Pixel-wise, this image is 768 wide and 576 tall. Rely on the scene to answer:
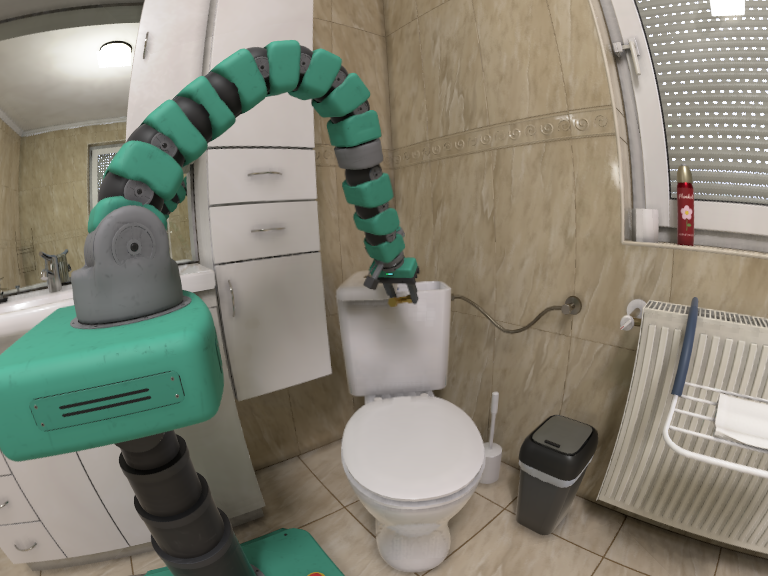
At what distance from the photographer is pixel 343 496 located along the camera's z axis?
1125mm

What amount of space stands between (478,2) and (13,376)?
1558mm

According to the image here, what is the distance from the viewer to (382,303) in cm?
106.7

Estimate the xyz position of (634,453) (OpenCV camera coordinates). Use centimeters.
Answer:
(65.2, 43.1, 66.2)

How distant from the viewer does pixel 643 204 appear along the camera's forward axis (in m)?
0.837

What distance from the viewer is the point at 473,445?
2.497ft

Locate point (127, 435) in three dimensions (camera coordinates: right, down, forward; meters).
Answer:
(-0.245, 0.141, 0.246)

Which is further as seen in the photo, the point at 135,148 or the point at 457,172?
the point at 457,172

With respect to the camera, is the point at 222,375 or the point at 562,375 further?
the point at 562,375

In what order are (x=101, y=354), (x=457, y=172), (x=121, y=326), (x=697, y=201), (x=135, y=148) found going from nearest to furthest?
(x=101, y=354) < (x=121, y=326) < (x=135, y=148) < (x=697, y=201) < (x=457, y=172)

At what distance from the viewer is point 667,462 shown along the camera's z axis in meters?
0.583

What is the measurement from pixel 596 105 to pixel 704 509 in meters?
1.148

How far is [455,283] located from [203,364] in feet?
3.740

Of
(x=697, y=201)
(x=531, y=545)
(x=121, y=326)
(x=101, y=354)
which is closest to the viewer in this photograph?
(x=101, y=354)

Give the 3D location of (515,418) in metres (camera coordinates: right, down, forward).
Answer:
(0.499, 0.495, 1.184)

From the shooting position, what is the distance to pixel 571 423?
0.878m

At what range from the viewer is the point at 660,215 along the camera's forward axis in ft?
2.572

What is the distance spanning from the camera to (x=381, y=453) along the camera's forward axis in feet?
2.477

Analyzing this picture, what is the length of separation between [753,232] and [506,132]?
857 millimetres

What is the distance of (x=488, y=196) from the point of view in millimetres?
1146

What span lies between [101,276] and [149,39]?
2.919 ft

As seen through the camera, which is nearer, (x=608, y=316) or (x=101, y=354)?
(x=101, y=354)

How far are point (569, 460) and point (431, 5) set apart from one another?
1.735 meters
